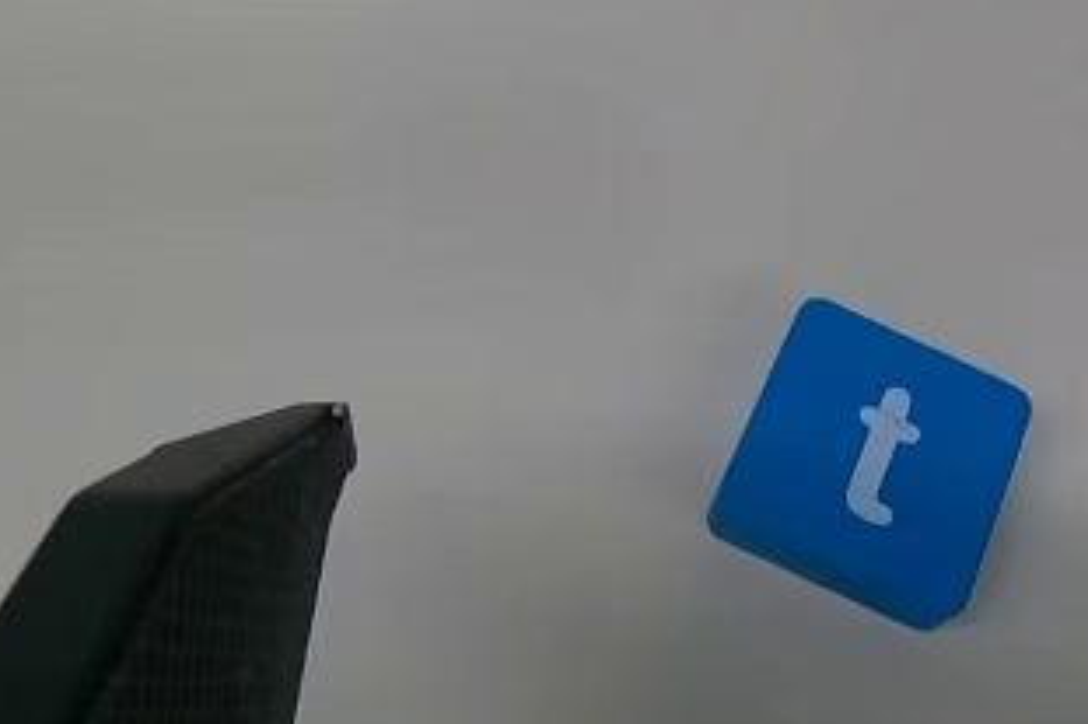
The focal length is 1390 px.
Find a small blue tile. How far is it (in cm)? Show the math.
Pixel: (872, 473)
Endpoints: (756, 411), (995, 520)
Span in pixels = sqrt((995 - 756)^2 + (520 - 411)^2) = 263 px
Actual span: about 3.2 cm
Distance from the camera = focal length * actual span / span in pixels = 1390 * 3.2 / 263 = 16.9 cm
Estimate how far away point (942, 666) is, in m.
0.165
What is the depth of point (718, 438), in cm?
17.2
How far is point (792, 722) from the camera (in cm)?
16.0
